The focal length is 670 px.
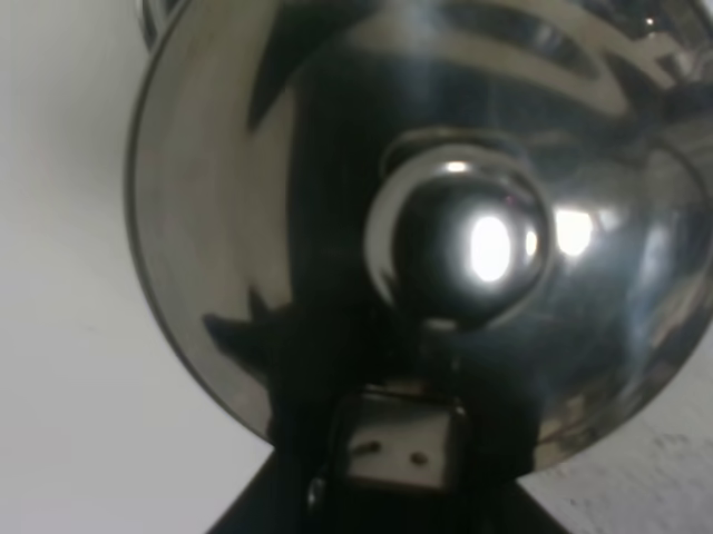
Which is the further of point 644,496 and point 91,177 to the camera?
point 91,177

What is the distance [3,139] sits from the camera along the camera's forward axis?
0.261m

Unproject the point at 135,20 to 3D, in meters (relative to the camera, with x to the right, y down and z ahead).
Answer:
(-0.073, -0.081, 0.220)

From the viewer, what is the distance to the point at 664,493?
20.9 cm

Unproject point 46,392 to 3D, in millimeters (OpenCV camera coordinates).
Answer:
(-143, 54, 309)

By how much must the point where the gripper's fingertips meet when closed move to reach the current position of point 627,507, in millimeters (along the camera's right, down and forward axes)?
(80, 44, 91)

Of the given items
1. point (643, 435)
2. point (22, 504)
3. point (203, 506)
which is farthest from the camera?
point (22, 504)

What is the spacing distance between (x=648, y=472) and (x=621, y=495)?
0.042 ft

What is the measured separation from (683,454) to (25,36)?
256mm

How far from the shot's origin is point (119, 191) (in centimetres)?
24.9

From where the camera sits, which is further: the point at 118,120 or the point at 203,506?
the point at 203,506

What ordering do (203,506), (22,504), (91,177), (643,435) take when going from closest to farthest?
1. (643,435)
2. (91,177)
3. (203,506)
4. (22,504)

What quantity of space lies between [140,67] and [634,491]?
0.685 ft

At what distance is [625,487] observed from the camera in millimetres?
213

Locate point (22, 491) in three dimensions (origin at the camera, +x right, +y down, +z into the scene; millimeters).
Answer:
(-171, 111, 343)

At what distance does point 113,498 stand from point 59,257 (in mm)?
120

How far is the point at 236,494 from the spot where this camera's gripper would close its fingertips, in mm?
182

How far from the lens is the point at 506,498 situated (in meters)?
0.089

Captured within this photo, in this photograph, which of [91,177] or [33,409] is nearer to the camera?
[91,177]

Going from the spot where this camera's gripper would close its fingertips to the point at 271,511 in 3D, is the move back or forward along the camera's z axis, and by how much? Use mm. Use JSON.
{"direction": "back", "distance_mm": 37}

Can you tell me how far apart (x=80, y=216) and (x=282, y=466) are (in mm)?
196

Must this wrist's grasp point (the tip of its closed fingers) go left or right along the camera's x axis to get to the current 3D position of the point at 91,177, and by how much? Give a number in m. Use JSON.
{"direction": "left", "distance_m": 0.104}

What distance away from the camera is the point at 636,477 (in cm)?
21.0

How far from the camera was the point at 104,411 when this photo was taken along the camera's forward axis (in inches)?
11.73

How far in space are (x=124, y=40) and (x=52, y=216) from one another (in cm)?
8.1

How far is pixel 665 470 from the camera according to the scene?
0.675 feet

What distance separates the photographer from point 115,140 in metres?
0.241
